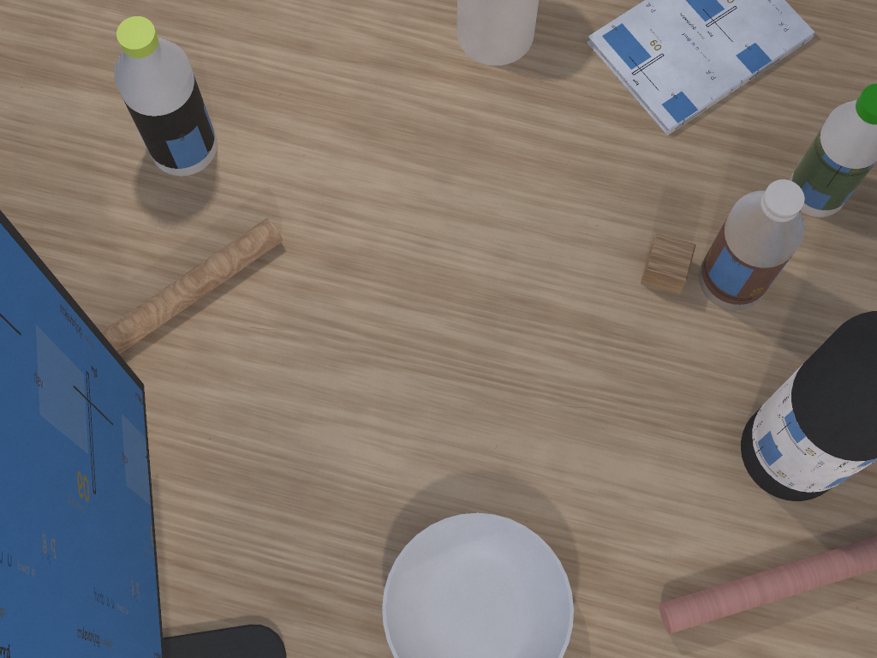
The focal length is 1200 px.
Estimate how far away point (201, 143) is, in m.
1.080
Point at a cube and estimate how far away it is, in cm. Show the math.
Pixel: (668, 264)
Edges: (661, 289), (675, 239)
Span in pixels = √((675 − 661)² + (289 − 239)²) = 52 px
True span ≈ 4.6 cm
Distance from the camera = focal length × true span / span in pixels = 1200 × 4.6 / 52 = 106.2 cm
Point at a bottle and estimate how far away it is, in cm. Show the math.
Pixel: (753, 246)
Edges: (725, 222), (785, 265)
Span in pixels = √((785 − 725)² + (265 − 222)²) = 74 px
True span ≈ 6.0 cm
Distance from the camera = focal length × true span / span in pixels = 1200 × 6.0 / 74 = 97.3 cm
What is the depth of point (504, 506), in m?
1.015
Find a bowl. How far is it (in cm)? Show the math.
Pixel: (477, 593)
Edges: (385, 585), (569, 585)
Span in pixels = 569 − 385 = 184 px
True span ≈ 14.7 cm
Distance from the camera = focal length × true span / span in pixels = 1200 × 14.7 / 184 = 95.9 cm
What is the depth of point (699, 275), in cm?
107.9
